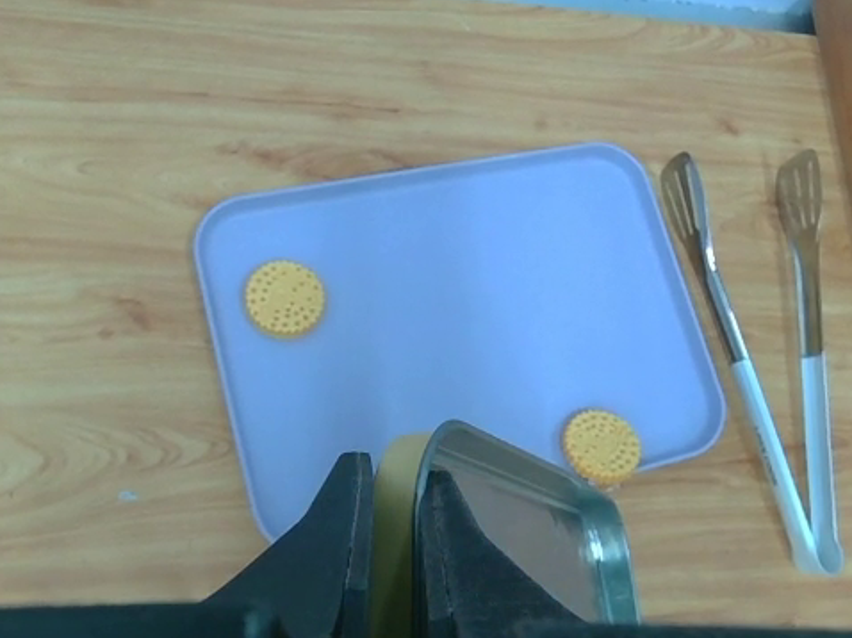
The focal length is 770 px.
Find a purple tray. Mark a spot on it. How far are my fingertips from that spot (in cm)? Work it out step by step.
Where the fingertips would meet: at (398, 481), depth ≈ 14.9 cm
Purple tray: at (471, 289), depth ≈ 49.1 cm
Ahead = object depth − fingertip depth = 49.1 − 14.9 = 34.2 cm
Right of the fingertips ≈ 4.5 cm
Down from the fingertips ≈ -8.0 cm
Distance = √(ahead² + right² + down²) = √(34.2² + 4.5² + (-8.0)²) = 35.4 cm
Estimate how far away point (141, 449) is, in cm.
43.3
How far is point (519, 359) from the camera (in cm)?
48.7
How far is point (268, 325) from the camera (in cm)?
45.4
